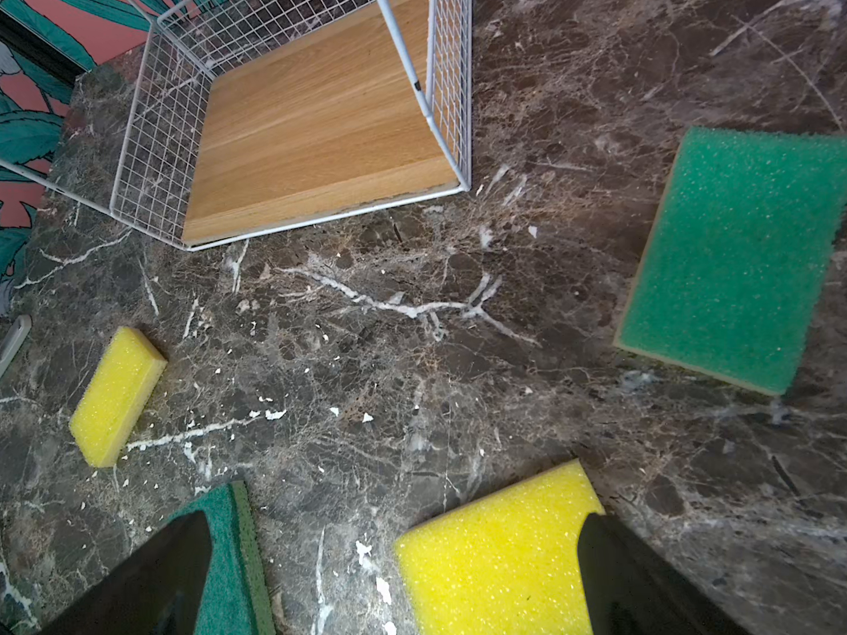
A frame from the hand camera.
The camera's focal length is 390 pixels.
Q1. Does the yellow sponge near column 130, row 366 appear to the left or to the right of the green sponge near column 739, row 245 in the frame?
[1] left [2] right
A1. 1

Q2. quick one: in the image, would the yellow sponge near column 130, row 366 go down or up to get to the green sponge near column 739, row 245?
[1] up [2] down
A2. 1

